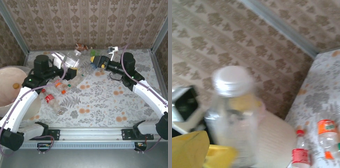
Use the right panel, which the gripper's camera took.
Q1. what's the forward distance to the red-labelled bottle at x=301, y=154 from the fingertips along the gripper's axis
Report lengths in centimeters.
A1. About 24.4 centimeters.

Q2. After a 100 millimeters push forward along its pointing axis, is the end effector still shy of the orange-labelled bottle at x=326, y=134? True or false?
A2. True

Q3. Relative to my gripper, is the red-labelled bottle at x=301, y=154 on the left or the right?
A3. right

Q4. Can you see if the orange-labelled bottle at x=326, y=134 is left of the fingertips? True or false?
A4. False

